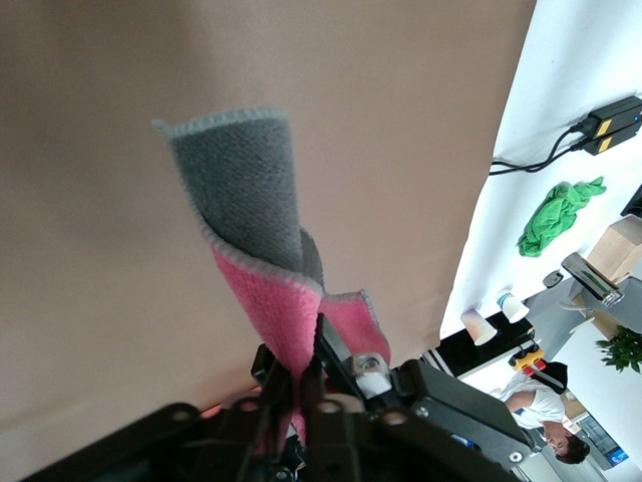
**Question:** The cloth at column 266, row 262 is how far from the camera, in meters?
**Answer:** 0.128m

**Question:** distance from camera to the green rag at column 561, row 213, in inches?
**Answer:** 35.2in

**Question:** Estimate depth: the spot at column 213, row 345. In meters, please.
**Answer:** 0.678m

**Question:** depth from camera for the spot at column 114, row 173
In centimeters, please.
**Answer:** 40.9cm

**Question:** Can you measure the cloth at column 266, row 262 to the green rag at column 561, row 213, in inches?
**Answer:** 37.7in

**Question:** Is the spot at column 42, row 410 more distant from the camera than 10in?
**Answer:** yes

